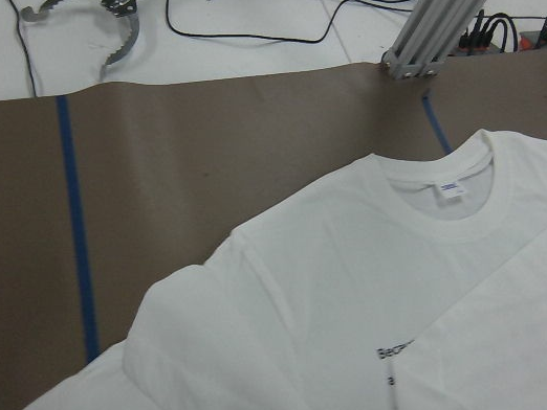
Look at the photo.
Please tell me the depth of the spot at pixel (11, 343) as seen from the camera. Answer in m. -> 0.364 meters
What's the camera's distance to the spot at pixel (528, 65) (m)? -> 0.664 meters
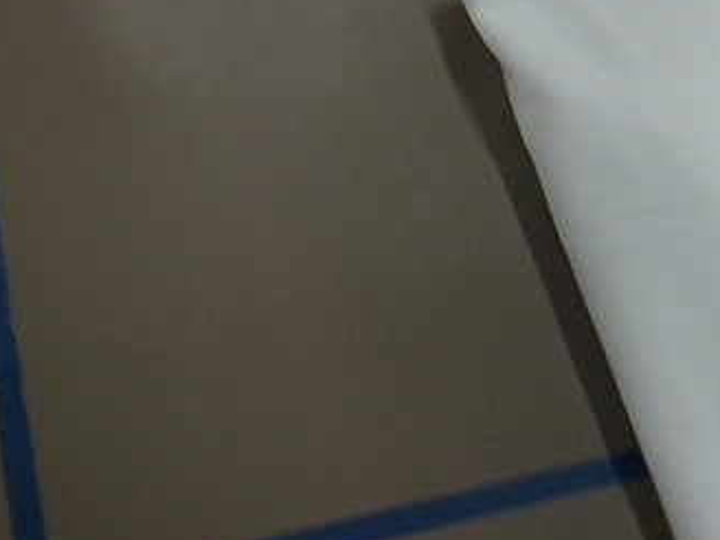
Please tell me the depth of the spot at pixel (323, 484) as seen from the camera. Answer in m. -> 0.340 meters
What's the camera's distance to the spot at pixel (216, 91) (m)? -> 0.385 meters
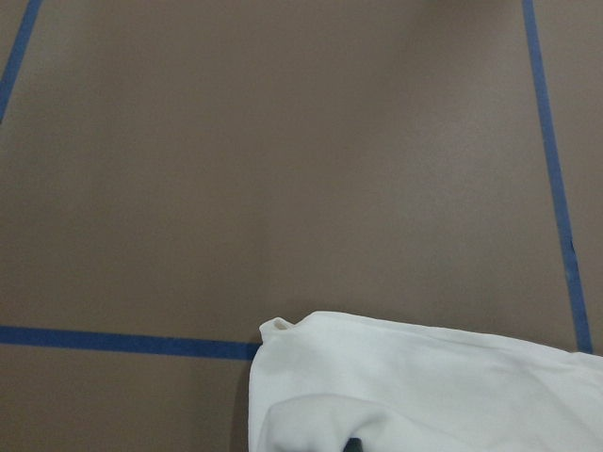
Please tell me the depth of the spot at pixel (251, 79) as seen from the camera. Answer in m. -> 0.324 meters
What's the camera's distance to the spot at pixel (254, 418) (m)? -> 0.235 meters
